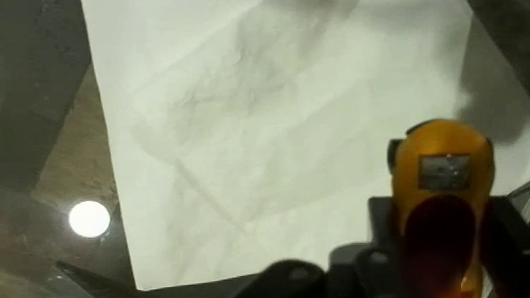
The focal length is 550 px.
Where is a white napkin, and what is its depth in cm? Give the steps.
Pixel: (276, 57)
Endpoints: (109, 137), (498, 52)
Size in the image = √((498 - 109)² + (137 - 52)²) = 398 px
Real size ≈ 20.8 cm
Depth = focal length × real size / size in the image = 550 × 20.8 / 398 = 28.7 cm
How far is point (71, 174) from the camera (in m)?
0.296
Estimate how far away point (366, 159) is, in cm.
29.3
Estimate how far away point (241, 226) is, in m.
0.298
